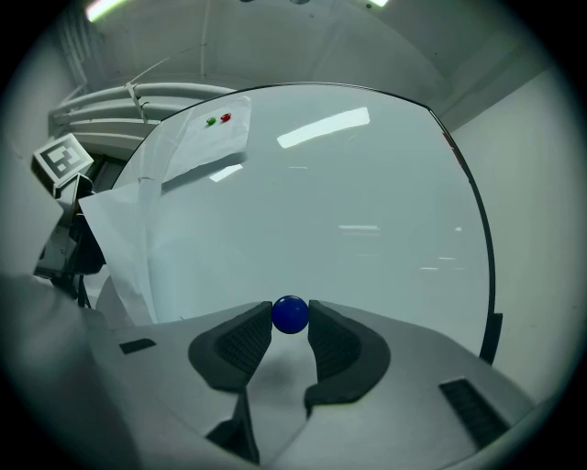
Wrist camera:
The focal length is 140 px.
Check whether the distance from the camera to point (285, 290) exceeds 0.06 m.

yes

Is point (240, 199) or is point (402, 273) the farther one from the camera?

point (240, 199)

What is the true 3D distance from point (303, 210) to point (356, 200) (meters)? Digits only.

0.067

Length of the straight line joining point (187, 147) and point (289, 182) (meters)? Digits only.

0.289

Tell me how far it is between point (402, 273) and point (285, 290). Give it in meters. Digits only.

0.128

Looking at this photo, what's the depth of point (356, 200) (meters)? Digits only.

0.159

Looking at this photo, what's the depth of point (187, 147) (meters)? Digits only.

0.250

